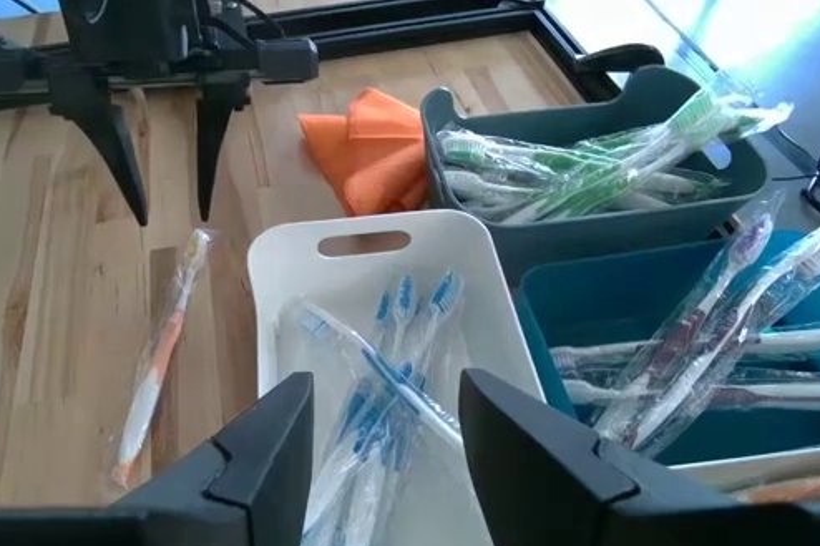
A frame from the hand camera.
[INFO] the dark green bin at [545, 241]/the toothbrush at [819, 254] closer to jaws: dark green bin
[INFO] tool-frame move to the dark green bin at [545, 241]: 10.7 cm right, then 2.5 cm down, then 21.0 cm forward
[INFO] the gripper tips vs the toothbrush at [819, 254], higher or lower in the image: lower
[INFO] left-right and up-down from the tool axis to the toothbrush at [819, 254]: 24.7 cm right, then 2.5 cm down
